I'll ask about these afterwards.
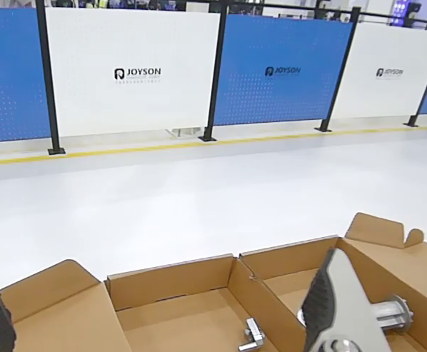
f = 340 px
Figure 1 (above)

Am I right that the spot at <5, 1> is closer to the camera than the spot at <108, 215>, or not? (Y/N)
N

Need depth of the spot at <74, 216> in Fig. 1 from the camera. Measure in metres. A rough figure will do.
1.9 metres

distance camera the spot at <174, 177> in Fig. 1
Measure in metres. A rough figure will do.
2.6 metres

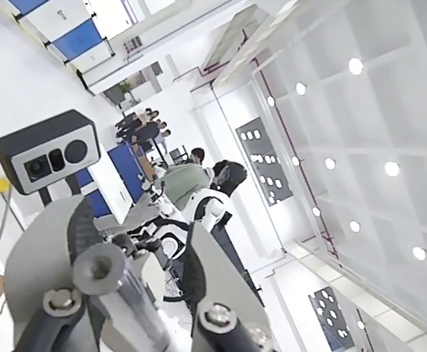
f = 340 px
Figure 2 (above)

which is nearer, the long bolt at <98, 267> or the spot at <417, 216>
the long bolt at <98, 267>

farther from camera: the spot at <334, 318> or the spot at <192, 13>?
the spot at <334, 318>

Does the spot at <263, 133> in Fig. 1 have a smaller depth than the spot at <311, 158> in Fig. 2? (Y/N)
Y

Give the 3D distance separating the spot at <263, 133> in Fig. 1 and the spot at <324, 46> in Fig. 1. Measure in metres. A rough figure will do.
1.0 metres

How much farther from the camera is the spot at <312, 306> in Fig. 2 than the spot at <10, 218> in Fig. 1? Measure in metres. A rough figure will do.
4.9 metres

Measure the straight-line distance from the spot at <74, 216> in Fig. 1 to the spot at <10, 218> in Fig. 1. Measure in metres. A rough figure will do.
0.4 metres

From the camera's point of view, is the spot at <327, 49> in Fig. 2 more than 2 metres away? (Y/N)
Y

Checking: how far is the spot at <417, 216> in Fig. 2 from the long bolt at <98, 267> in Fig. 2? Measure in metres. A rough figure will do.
5.5 metres

